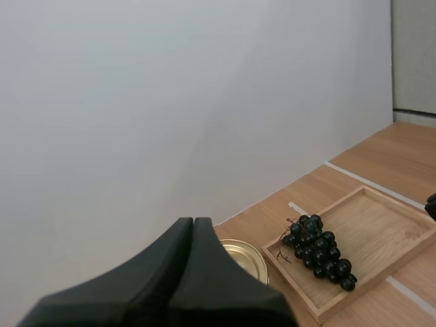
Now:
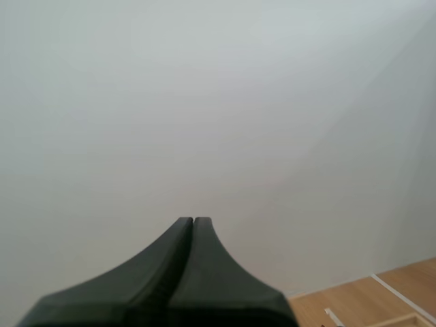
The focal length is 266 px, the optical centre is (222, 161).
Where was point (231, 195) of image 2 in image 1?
[176, 120]
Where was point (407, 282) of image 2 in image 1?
[355, 161]
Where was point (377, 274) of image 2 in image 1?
[330, 160]
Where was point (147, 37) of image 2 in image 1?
out of view
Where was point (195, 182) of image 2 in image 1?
[131, 114]
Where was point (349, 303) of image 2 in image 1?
[309, 192]
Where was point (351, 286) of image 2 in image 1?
[309, 177]
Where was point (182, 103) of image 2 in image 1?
[83, 20]
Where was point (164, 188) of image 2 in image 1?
[97, 130]
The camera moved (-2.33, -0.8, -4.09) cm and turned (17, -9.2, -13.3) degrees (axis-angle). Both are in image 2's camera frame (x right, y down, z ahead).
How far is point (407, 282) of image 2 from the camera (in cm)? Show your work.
Match in image 1: (355, 161)
Lens distortion: small
With the camera's turn undone = (355, 161) rotated by (-17, 9.2, 13.3) degrees = (411, 289)
Parallax in y = 289 - 282 = 7 px, too small to triangulate
Estimated depth ≈ 61.2 cm
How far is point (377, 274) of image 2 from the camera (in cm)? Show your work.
Match in image 1: (330, 160)
Lens distortion: small
With the camera's turn undone = (330, 160) rotated by (-17, 9.2, 13.3) degrees = (379, 279)
Parallax in y = 279 - 274 = 5 px, too small to triangulate
Estimated depth ≈ 65.5 cm
